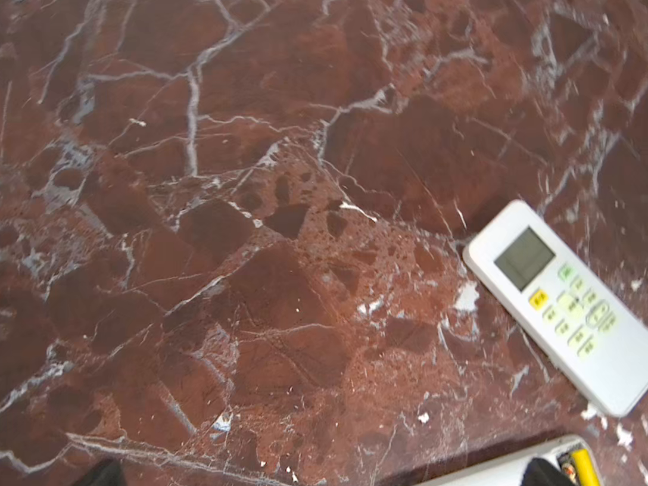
ok so the spot at [424, 80] and the spot at [539, 422], which one is further away from the camera in this shot
a: the spot at [539, 422]
b: the spot at [424, 80]
b
Depth of the spot at [96, 413] from the viewer?
a: 24.0 cm
b: 15.4 cm
a
The spot at [574, 208] — depth?
a: 28.8 cm
b: 16.8 cm
a
